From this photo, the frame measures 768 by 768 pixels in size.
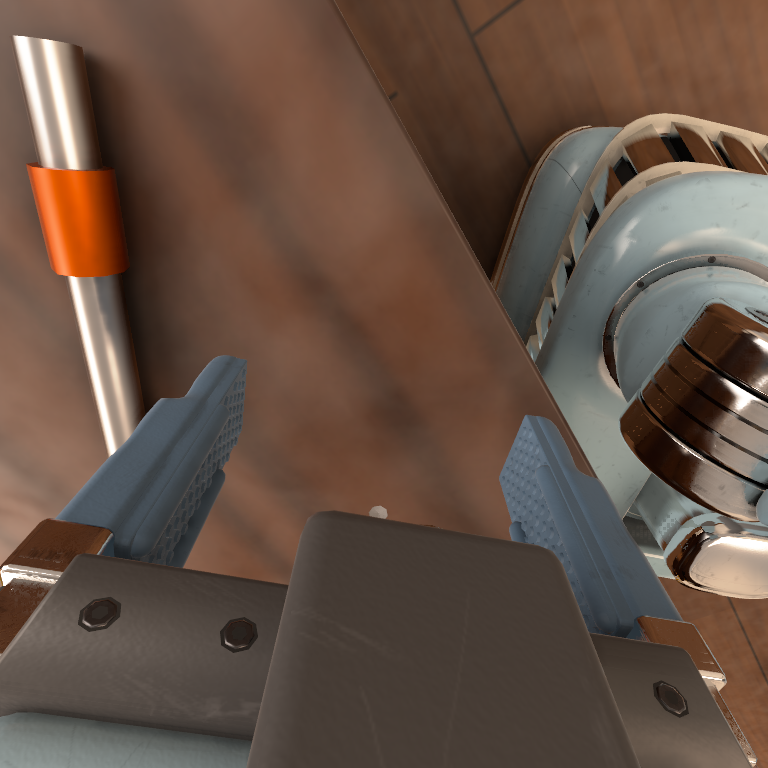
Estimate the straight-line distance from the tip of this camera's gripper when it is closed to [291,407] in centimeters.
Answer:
4.5

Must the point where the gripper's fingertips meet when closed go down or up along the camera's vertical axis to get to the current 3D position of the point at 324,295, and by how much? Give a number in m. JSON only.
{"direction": "up", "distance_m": 0.044}

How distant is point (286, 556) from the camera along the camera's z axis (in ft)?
0.740

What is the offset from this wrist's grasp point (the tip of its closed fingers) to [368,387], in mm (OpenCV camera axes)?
(-5, -11, 22)

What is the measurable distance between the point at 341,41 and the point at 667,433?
0.290m

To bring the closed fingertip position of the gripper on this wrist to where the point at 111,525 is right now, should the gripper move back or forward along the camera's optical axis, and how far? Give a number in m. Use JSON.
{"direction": "back", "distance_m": 0.075}

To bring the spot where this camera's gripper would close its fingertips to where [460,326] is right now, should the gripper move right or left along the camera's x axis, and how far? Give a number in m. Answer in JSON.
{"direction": "right", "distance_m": 0.028}

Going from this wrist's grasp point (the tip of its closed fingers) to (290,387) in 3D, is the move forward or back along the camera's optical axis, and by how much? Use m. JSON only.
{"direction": "forward", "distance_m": 0.023}

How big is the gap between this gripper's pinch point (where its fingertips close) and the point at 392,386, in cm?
2.5

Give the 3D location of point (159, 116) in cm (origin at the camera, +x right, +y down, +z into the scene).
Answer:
(-6.6, -7.9, 13.8)

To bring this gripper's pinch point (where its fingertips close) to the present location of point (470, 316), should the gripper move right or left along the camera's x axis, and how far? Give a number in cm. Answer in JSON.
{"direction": "right", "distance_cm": 3.1}

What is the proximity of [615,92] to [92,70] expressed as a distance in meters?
0.901

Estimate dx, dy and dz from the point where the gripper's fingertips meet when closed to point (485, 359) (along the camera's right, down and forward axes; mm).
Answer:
(38, -22, 15)

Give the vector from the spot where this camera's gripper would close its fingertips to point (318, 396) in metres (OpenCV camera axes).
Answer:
(-0.025, -0.008, 0.025)

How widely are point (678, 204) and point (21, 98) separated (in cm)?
47.3

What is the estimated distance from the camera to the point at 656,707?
0.065 metres

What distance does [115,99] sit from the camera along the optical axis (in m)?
0.137

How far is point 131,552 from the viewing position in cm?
8.3

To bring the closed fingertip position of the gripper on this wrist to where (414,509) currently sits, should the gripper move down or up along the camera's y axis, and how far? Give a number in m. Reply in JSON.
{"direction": "down", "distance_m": 0.043}

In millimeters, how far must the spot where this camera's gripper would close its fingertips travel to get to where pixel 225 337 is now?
66
